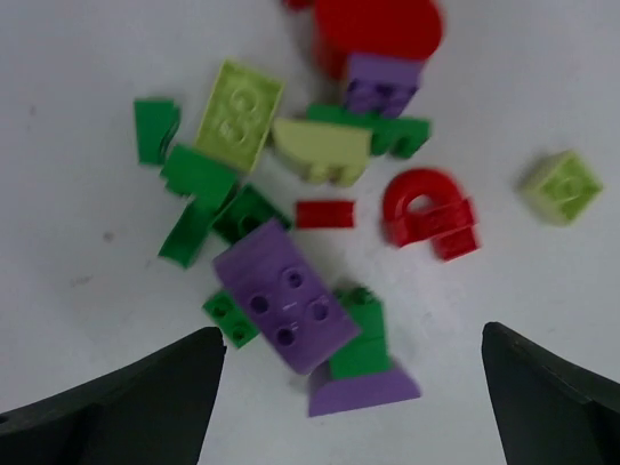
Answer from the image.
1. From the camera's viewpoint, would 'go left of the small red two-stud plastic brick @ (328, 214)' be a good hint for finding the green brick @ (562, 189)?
no
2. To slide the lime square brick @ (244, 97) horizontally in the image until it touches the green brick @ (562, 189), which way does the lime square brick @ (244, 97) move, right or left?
right
